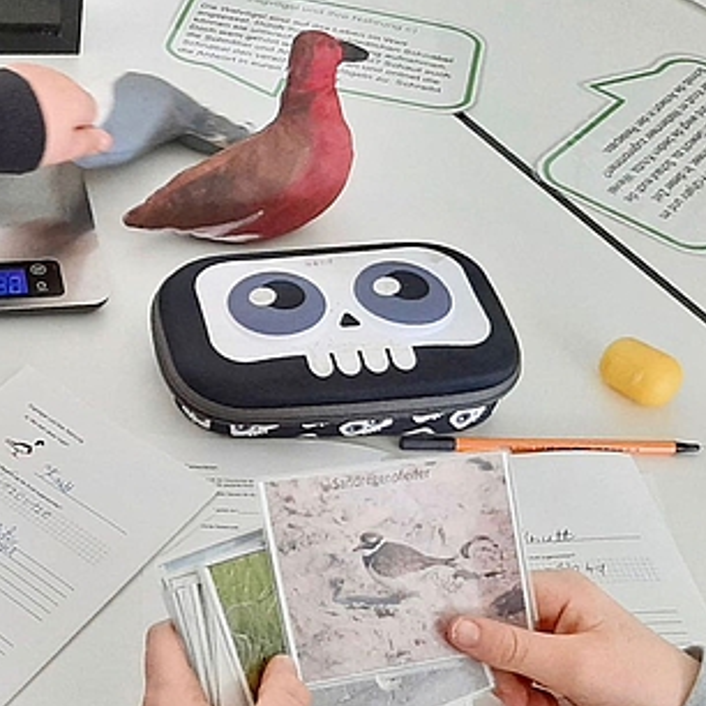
<question>Any idea how wide the photo of bird on snow at 391,559 is? (in m)</question>
<answer>0.13 m</answer>
<question>Give me the depth of the photo of bird on snow at 391,559. (in m)</question>
<answer>1.24 m</answer>
<question>What is the true 3D distance from the black pencil case at 333,340 to the photo of bird on snow at 391,559? (in m)</question>
<answer>0.20 m</answer>
